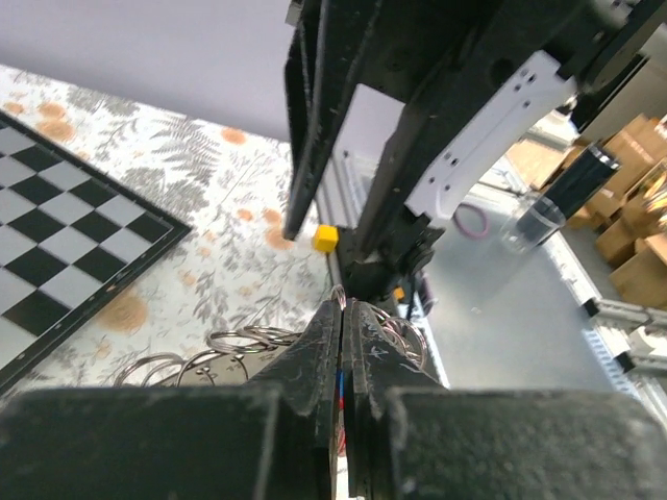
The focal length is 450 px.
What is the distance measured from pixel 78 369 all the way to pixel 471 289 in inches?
21.01

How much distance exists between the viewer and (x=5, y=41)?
61.2 centimetres

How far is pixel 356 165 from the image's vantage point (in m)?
0.81

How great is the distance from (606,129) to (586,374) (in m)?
4.00

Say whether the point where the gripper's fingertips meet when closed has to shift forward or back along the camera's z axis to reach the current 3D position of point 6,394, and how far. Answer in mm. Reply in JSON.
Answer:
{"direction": "forward", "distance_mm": 204}

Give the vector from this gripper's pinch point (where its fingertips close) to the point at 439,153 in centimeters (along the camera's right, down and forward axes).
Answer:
(3.1, -5.3, 0.2)

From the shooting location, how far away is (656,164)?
125.47 inches

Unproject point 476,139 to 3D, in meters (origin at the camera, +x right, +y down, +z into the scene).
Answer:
(0.143, -0.110, 0.439)

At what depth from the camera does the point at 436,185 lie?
457mm

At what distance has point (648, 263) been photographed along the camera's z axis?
8.494 feet

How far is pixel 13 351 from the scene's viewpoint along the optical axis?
1.177ft

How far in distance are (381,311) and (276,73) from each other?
40.5 cm

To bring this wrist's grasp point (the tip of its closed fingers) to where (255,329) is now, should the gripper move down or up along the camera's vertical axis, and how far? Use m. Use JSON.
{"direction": "down", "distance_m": 0.065}

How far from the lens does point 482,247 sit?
2.601 feet

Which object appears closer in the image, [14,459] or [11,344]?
[14,459]

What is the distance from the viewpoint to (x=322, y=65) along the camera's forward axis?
0.14m

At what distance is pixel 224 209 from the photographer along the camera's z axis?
595mm

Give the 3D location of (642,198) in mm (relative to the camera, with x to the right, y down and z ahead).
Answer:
(2212, -370, 3082)

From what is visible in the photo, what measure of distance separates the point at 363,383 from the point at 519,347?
63.8 centimetres

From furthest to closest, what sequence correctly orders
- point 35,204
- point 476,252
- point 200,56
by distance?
point 476,252
point 200,56
point 35,204

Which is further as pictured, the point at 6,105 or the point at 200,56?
the point at 200,56

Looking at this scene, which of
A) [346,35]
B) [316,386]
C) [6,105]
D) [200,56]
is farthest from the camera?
[200,56]

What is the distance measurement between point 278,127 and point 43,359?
0.51m

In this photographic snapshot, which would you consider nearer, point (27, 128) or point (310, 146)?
point (310, 146)

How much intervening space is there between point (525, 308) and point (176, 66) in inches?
26.02

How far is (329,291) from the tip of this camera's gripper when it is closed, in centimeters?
42.4

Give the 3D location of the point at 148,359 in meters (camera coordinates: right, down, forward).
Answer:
(-0.170, 0.101, 0.418)
